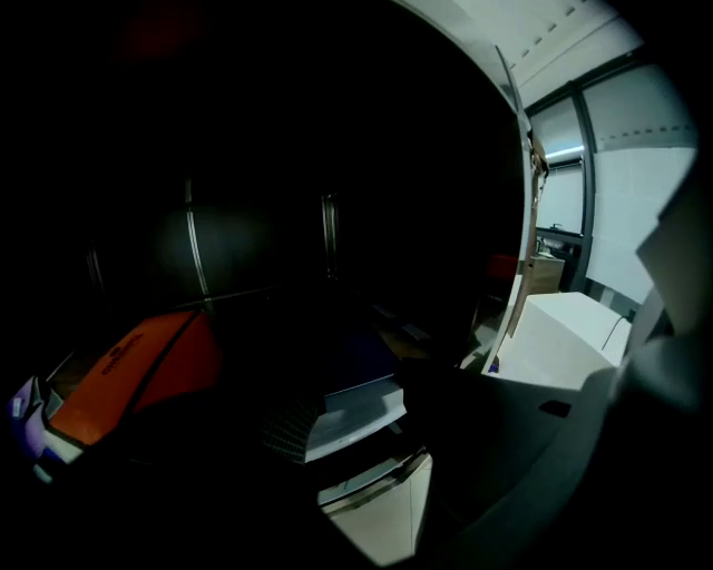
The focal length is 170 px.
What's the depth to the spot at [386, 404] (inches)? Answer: Estimated at 4.8 in.
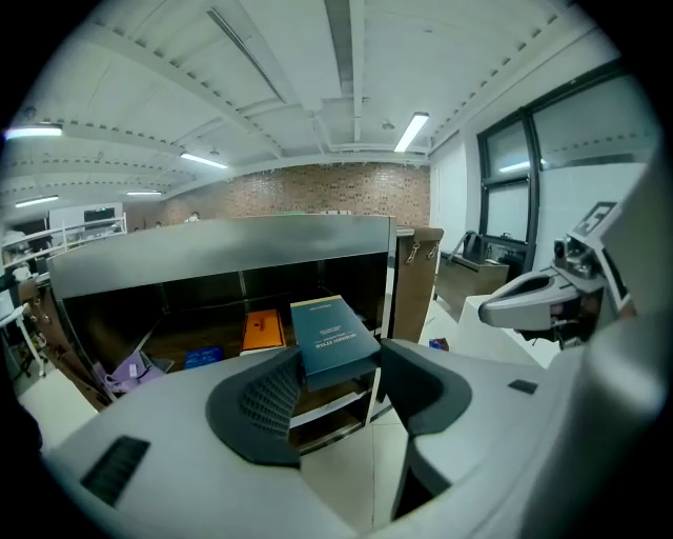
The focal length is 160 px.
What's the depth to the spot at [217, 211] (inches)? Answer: Estimated at 138.2 in.
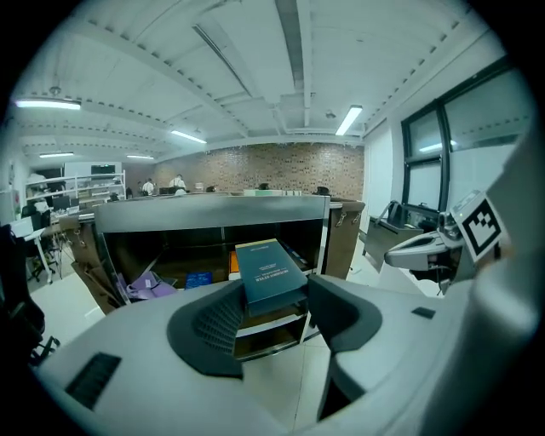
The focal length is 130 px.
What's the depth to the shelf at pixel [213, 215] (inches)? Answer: Estimated at 11.8 in.
